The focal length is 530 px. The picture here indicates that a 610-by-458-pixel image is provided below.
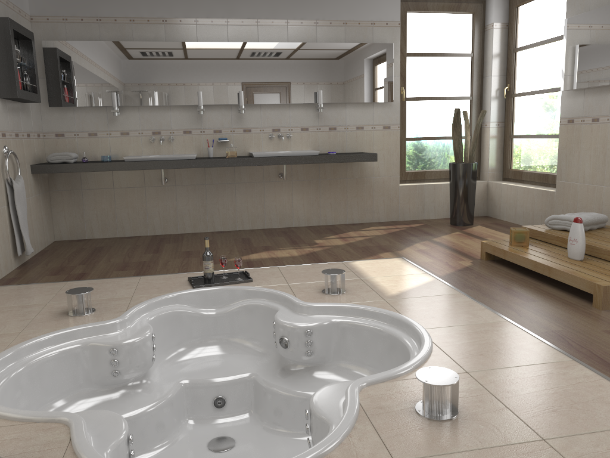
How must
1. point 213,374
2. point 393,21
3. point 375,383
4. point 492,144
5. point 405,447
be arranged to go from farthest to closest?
1. point 492,144
2. point 393,21
3. point 213,374
4. point 375,383
5. point 405,447

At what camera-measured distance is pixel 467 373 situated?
2170 millimetres

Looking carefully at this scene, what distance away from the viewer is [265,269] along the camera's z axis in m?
3.94

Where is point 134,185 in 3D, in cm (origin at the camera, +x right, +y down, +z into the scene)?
(-173, -44, 534)

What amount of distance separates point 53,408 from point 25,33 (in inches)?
125

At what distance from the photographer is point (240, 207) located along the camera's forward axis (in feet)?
18.3

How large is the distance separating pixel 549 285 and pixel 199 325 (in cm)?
224

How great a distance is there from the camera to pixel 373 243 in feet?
15.6

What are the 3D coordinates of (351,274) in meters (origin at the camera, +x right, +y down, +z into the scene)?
(0.33, 0.32, 3.73)

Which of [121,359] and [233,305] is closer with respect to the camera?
[121,359]

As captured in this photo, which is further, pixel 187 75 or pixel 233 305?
pixel 187 75

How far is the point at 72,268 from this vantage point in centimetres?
412

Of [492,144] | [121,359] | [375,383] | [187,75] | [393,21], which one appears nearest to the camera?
[375,383]

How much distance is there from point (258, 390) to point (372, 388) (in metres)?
1.16

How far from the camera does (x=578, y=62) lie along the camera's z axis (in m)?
4.41

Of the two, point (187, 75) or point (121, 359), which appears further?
point (187, 75)

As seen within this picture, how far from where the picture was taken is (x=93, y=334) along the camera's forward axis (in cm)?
279

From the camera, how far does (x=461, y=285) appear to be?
11.1ft

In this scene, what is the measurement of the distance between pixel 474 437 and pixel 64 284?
2967 millimetres

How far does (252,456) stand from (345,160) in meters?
3.17

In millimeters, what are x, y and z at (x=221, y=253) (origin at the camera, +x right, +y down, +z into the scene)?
(-713, 207, 4530)

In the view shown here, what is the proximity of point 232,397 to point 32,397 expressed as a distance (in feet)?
3.43

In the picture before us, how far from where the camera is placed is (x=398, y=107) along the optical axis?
573 centimetres
